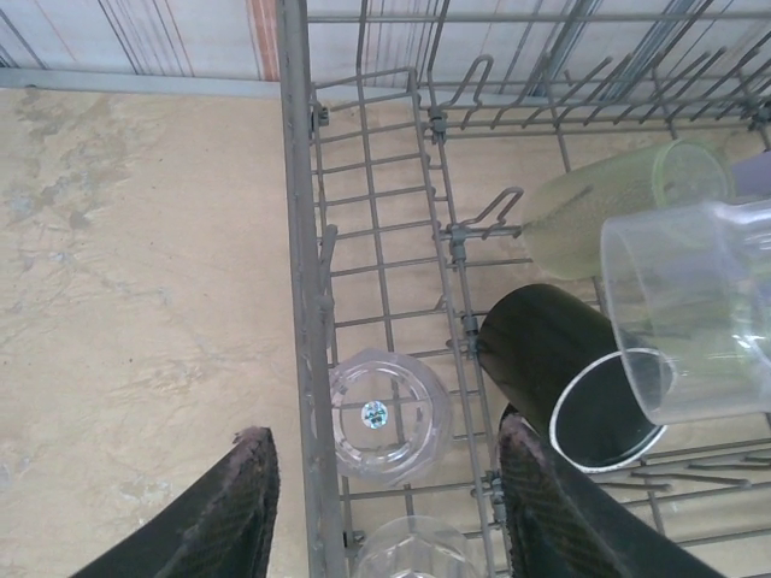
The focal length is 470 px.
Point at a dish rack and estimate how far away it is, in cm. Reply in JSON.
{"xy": [670, 87], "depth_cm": 47.2}
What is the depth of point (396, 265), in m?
0.395
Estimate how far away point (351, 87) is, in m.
0.458
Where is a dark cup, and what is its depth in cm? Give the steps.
Pixel: (547, 349)
Endpoints: (508, 295), (634, 459)
Size in the image = √((634 − 508)² + (459 − 295)²) = 207 px
Real size ≈ 12.2 cm
Depth = focal length × real size / size in the image = 470 × 12.2 / 207 = 27.7 cm
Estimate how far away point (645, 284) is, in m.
0.168
